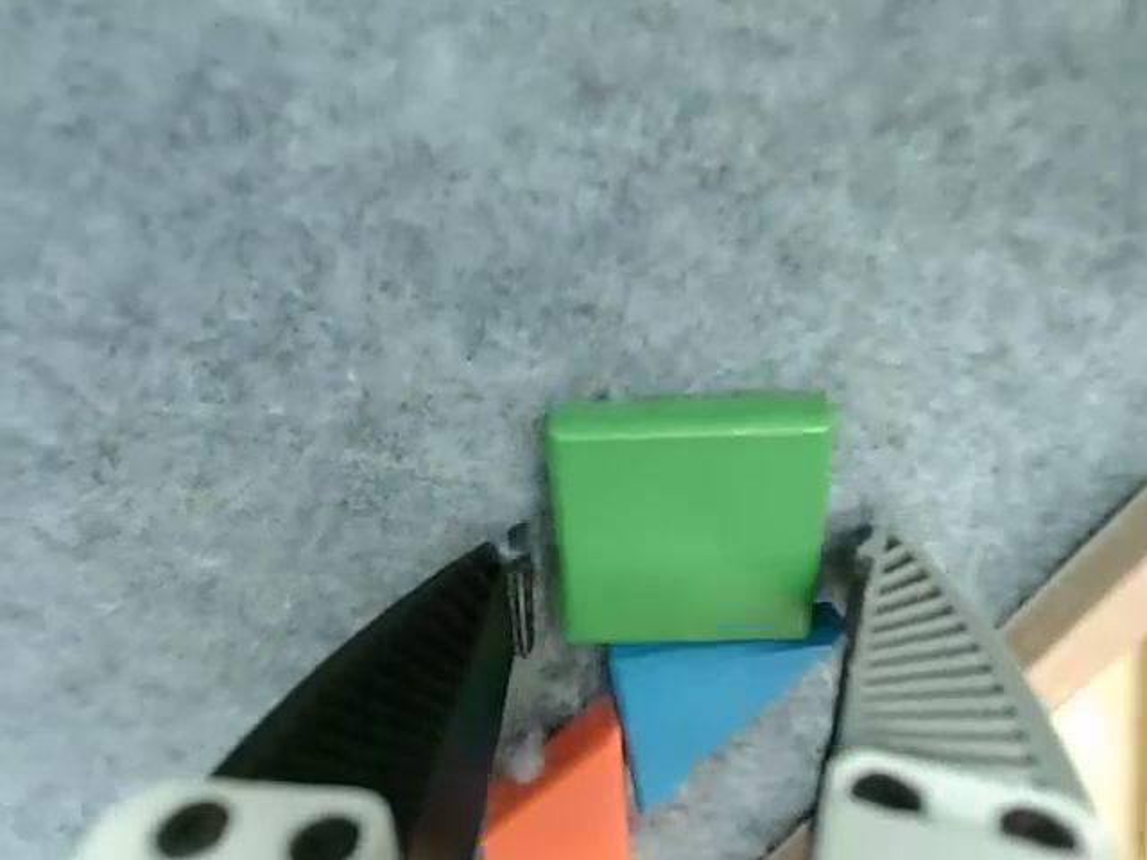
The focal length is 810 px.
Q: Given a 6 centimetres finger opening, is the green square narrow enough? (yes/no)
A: yes
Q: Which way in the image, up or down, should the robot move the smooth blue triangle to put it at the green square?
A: up
